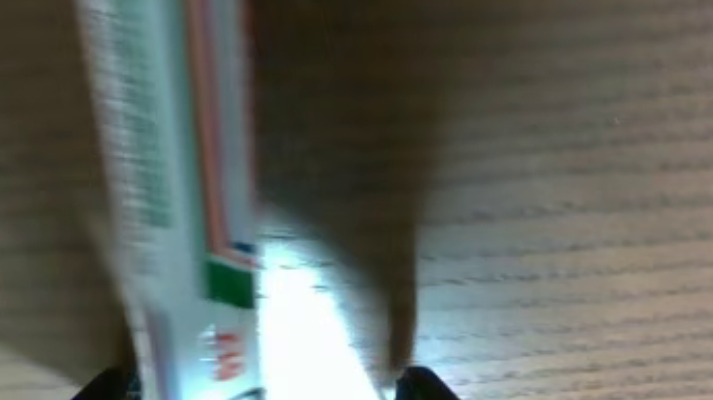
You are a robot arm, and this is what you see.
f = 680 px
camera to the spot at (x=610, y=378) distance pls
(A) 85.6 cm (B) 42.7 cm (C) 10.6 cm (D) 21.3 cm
(C) 10.6 cm
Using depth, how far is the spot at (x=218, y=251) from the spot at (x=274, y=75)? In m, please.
0.020 m
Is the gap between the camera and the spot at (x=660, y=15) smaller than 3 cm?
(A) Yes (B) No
(B) No
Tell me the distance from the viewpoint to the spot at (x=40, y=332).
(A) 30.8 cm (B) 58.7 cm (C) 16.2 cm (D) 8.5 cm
(D) 8.5 cm
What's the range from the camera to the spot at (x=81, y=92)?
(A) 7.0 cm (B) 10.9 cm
(A) 7.0 cm
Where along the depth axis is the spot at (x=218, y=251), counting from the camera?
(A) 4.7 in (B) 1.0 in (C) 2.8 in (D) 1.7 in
(C) 2.8 in
